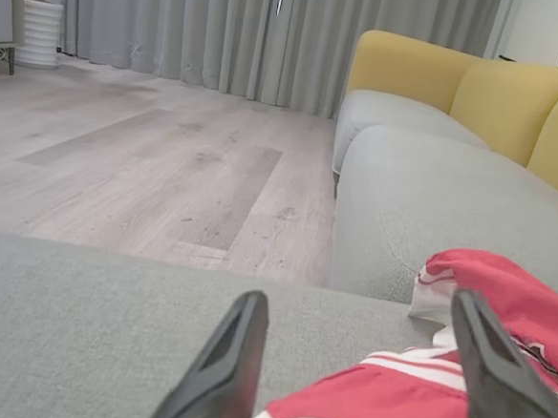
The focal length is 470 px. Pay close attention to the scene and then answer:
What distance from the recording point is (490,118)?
191.3cm

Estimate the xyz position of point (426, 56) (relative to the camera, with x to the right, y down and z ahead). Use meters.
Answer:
(0.815, -0.844, 2.596)

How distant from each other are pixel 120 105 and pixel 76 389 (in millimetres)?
2533

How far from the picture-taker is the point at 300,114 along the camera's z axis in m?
3.47

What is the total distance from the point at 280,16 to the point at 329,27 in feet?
1.14

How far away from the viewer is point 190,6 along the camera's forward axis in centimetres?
353.9

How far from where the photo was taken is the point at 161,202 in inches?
57.89

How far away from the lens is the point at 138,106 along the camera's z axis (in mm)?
2643

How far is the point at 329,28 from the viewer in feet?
11.33

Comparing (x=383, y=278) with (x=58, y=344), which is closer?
(x=58, y=344)

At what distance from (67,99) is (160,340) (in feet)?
7.99

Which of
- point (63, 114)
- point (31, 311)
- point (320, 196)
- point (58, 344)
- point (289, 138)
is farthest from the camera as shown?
point (289, 138)

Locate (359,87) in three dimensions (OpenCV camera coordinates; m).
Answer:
(0.471, -0.704, 2.769)

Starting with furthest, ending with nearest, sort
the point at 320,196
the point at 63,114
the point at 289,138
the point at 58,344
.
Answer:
the point at 289,138
the point at 63,114
the point at 320,196
the point at 58,344

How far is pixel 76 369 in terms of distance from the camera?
0.25 m

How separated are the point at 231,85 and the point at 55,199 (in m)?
2.49

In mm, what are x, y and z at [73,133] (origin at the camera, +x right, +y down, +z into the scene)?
(-775, -282, 1965)

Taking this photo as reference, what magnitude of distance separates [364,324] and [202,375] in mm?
272

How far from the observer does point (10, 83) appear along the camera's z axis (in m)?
2.53

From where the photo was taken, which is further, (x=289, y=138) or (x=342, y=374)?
(x=289, y=138)

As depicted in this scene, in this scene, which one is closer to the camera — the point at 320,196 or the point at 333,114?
the point at 320,196

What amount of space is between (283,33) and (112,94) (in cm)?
131.9

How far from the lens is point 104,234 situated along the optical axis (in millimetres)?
1213
